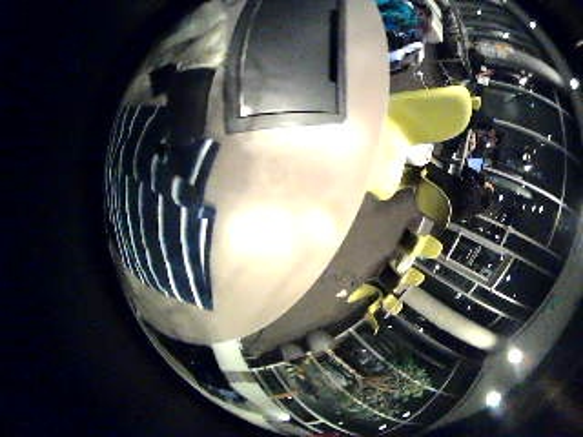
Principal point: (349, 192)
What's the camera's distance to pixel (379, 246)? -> 206.7 cm
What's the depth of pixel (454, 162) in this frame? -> 150.7 cm
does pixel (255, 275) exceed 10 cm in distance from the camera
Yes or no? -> Yes
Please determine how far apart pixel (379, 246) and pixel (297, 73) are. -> 225.9 cm
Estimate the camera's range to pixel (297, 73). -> 10.5 cm
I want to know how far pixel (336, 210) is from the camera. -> 20.4 cm
